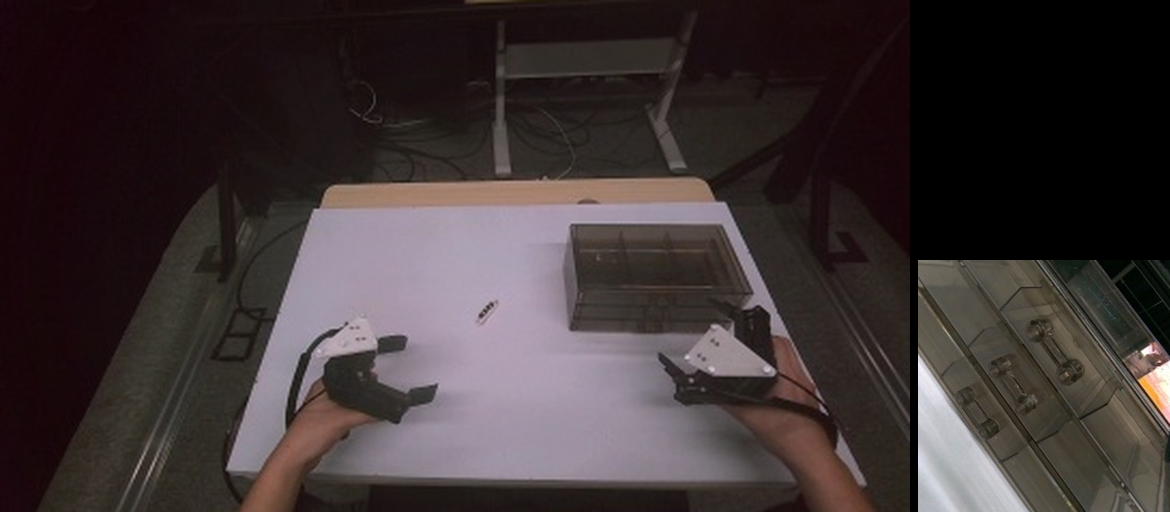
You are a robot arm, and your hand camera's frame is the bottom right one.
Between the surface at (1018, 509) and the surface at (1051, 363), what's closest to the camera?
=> surface at (1051, 363)
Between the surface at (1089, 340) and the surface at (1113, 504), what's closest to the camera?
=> surface at (1089, 340)
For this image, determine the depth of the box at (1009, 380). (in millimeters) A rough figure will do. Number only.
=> 149
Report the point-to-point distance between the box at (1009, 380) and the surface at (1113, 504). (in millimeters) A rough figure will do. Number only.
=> 89
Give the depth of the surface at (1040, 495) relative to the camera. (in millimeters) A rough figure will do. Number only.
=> 168
